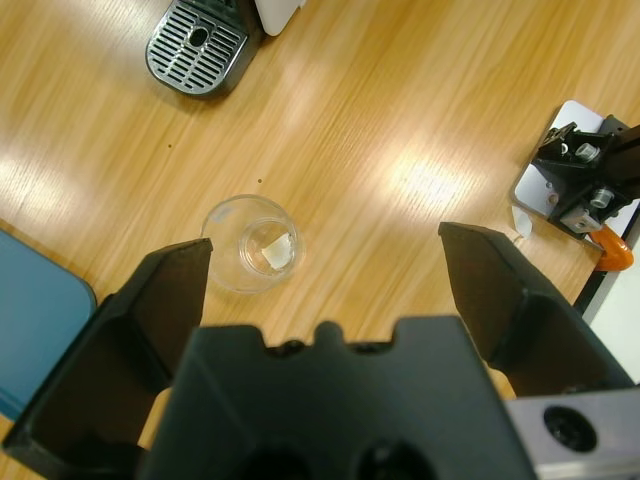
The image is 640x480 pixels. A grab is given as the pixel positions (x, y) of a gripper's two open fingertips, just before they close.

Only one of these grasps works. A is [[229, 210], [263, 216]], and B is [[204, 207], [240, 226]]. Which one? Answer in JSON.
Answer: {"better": "B", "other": "finger_hits_object"}

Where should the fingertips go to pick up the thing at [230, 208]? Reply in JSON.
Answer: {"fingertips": [[245, 185], [246, 218]]}

